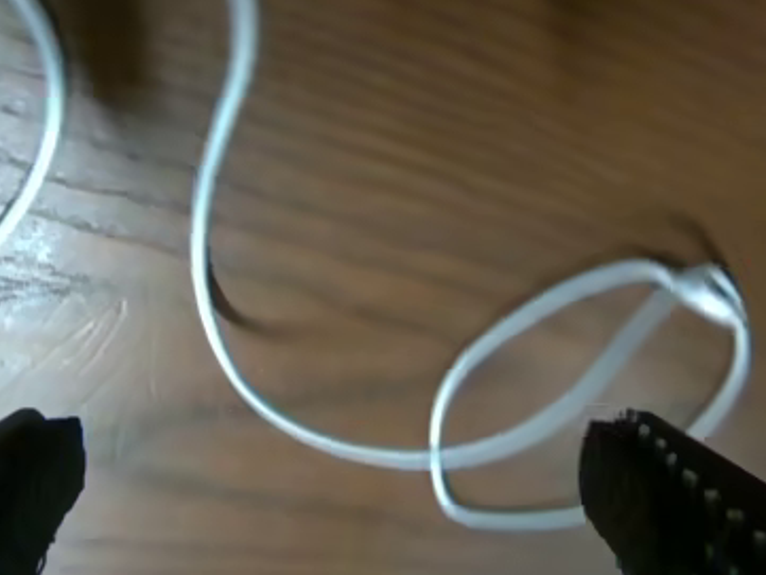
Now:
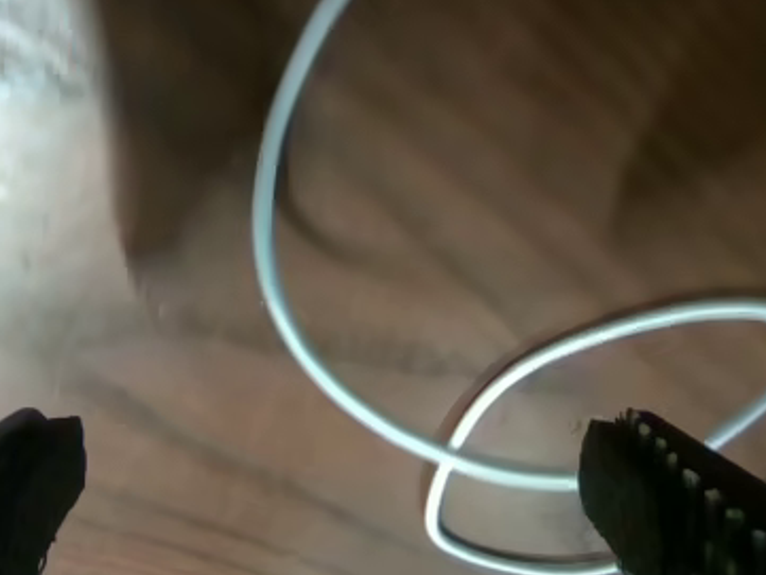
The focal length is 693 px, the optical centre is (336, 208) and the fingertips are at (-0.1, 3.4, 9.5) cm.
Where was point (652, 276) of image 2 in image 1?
[524, 270]
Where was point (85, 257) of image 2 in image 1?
[111, 388]
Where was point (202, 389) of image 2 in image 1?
[229, 453]
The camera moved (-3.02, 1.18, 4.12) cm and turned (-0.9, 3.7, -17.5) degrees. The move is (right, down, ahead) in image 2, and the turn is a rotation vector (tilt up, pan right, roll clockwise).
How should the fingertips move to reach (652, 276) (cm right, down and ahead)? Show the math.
Same point in image 1: (524, 270)
Lens distortion: small
Corrected for the turn = (524, 270) rotated by (0.9, -3.7, 17.5) degrees = (452, 304)
Parallax in x = 452 − 652 = -200 px
Pixels from centre = 452 − 336 = 116 px
Depth = (focal length × move right − pixels from centre × move ahead) / parallax = (693 × (-3.02) − 116 × 4.12) / (-200) = (-2092.86 − 477.92) / (-200) = -2570.78 / (-200) = 12.9 cm
Right of the camera = (x − centre x) × depth / focal length = (652 − 336) × 12.9 / 693 = 5.9 cm
Down from the camera = (y − centre y) × depth / focal length = (276 − 208) × 12.9 / 693 = 1.3 cm
Offset = (right, down, depth) − fingertips = (5.9, 1.3, 12.9) − (-0.1, 3.4, 9.5) = (6.0, -2.1, 3.4) cm
Would the fingertips close on that exact spot? no
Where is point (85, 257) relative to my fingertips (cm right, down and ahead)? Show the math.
Same point in image 1: (111, 388)
Lens distortion: small
Corrected for the turn = (111, 388) rotated by (0.9, -3.7, 17.5) degrees = (18, 297)
Parallax in x = 18 − 85 = -67 px
Pixels from centre = 18 − 336 = -318 px
Depth = (focal length × move right − pixels from centre × move ahead) / parallax = (693 × (-3.02) − (-318) × 4.12) / (-67) = (-2092.86 − (-1310.16)) / (-67) = -782.7 / (-67) = 11.7 cm
Right of the camera = (x − centre x) × depth / focal length = (85 − 336) × 11.7 / 693 = -4.2 cm
Down from the camera = (y − centre y) × depth / focal length = (257 − 208) × 11.7 / 693 = 0.8 cm
Offset = (right, down, depth) − fingertips = (-4.2, 0.8, 11.7) − (-0.1, 3.4, 9.5) = (-4.1, -2.6, 2.2) cm
Would the fingertips close on that exact spot? no
